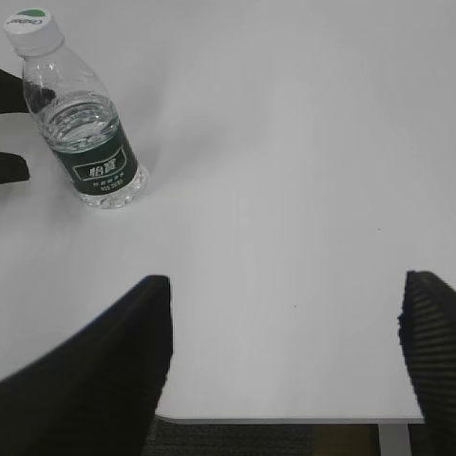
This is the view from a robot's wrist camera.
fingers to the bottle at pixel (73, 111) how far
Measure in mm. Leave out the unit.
300

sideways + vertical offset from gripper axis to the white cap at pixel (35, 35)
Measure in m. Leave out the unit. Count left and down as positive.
(0.161, -0.051)

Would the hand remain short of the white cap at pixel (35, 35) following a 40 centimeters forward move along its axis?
No.

